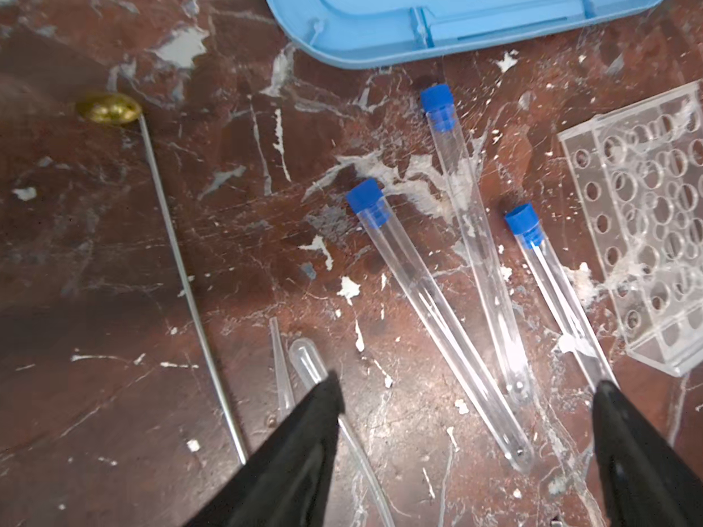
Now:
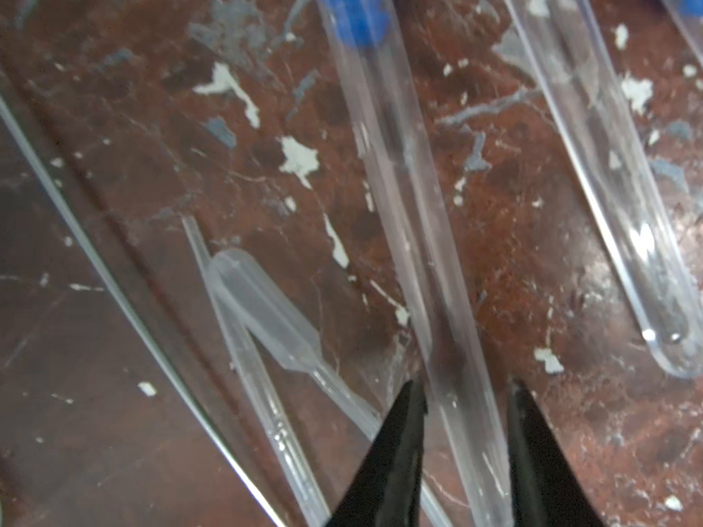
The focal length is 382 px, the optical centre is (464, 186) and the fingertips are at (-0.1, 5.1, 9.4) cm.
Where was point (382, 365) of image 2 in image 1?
[371, 414]
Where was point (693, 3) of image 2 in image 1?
[526, 243]
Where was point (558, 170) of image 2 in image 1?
[473, 304]
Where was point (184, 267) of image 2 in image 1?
[257, 349]
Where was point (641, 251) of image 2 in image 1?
[507, 345]
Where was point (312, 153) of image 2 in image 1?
[357, 286]
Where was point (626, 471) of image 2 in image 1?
[495, 475]
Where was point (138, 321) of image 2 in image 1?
[219, 384]
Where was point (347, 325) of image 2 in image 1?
[355, 388]
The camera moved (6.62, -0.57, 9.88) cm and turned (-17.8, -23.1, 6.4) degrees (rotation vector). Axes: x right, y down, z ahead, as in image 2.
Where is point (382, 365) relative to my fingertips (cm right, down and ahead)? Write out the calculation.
Match in image 1: (371, 414)
Lens distortion: small
Without the rotation = (371, 414) rotated by (17.8, 23.1, -6.4) degrees = (547, 273)
Parallax in x = 547 - 382 = 165 px
Pixels from centre = 547 - 464 = 83 px
Depth = (focal length * move right - pixels from centre * move ahead) / parallax = (382 * 6.62 - 83 * 9.88) / 165 = (2528.84 - 820.04) / 165 = 1708.8 / 165 = 10.4 cm
Right of the camera ≈ -2.2 cm
Down from the camera ≈ 4.6 cm
From the fingertips = (right, down, depth) - fingertips = (-2.2, 4.6, 10.4) - (-0.1, 5.1, 9.4) = (-2.1, -0.5, 1.0) cm
Is that point where the fingertips would close? maybe
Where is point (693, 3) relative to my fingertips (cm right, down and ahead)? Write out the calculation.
Match in image 1: (526, 243)
Lens distortion: small, but non-square pixels can throw off triangulation
Depth by eye ≈ 7.5 cm
Right of the camera ≈ 4.5 cm
Down from the camera ≈ -3.3 cm
From the fingertips = (right, down, depth) - fingertips = (4.5, -3.3, 7.5) - (-0.1, 5.1, 9.4) = (4.6, -8.4, -1.9) cm
Is that point where the fingertips would close? no
